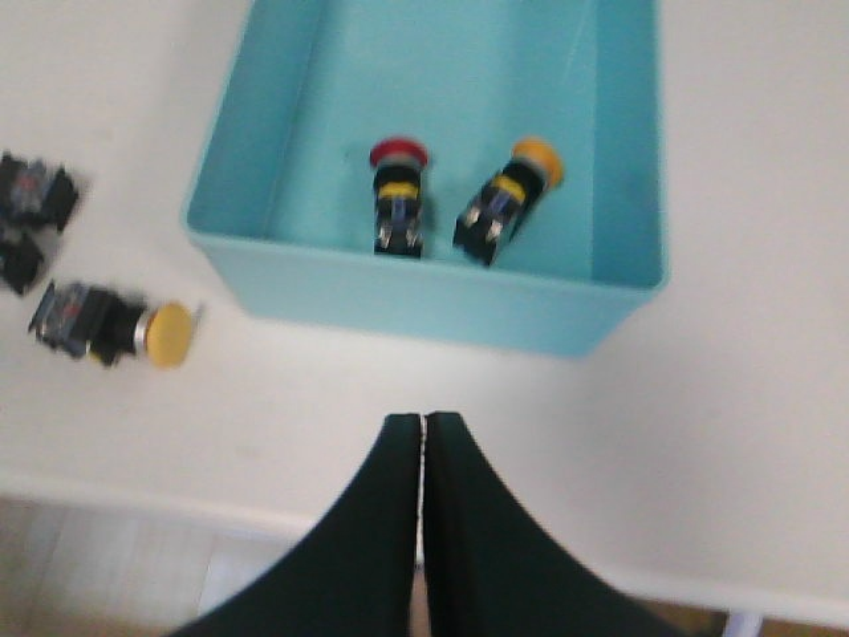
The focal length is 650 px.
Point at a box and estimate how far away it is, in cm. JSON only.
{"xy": [470, 76], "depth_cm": 50.5}
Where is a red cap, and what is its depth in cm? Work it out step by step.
Location: (393, 145)
Endpoints: (370, 151), (426, 151)
Span in the image = 426 - 370 = 56 px
Real span: about 3.7 cm
Depth = focal length * real span / span in the image = 650 * 3.7 / 56 = 42.9 cm
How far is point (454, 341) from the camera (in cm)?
40.6
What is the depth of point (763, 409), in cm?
40.3
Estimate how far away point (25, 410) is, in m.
0.38
